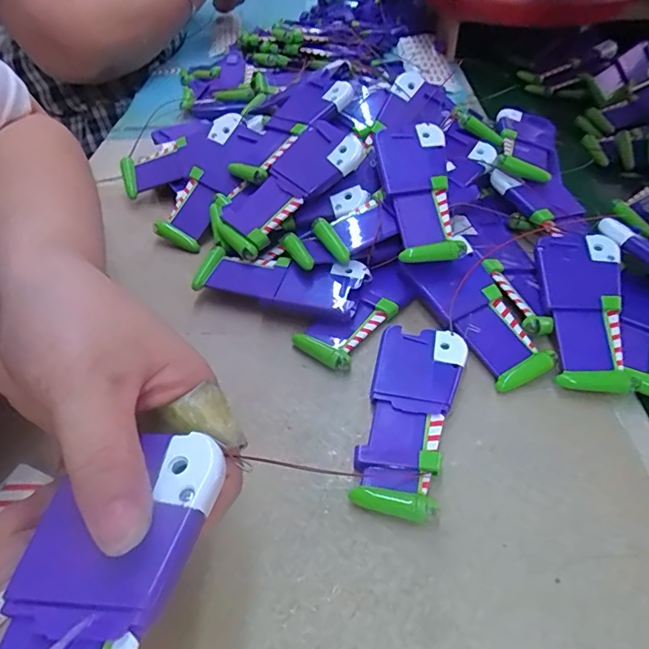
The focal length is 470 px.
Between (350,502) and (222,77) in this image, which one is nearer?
(350,502)

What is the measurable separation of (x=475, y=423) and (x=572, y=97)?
521mm

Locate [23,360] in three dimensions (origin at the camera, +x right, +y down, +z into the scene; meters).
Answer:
(-0.101, 0.012, 0.158)

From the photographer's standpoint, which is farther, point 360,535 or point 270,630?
point 360,535

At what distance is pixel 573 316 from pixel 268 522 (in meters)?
0.225

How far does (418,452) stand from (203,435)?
0.128 m

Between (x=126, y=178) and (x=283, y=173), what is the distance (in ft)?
0.538

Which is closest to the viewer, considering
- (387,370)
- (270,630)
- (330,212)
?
(270,630)

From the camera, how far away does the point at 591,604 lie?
208 mm

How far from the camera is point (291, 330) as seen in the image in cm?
32.9

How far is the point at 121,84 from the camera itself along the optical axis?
0.674 meters

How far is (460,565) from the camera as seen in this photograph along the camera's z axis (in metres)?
0.221

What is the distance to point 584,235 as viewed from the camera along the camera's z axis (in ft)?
1.115

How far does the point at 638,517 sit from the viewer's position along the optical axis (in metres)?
0.232

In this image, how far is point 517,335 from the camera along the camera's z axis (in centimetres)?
30.3

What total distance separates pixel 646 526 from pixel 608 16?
66.8 centimetres

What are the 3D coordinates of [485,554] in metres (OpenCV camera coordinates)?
(0.076, 0.109, 0.223)

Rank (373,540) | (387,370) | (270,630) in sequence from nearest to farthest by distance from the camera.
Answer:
(270,630)
(373,540)
(387,370)

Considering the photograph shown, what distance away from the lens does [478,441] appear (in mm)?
263

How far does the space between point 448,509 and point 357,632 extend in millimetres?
71

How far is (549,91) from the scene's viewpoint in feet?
1.976

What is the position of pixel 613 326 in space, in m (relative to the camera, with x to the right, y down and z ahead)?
(0.179, 0.001, 0.294)

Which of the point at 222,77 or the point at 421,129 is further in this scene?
the point at 222,77
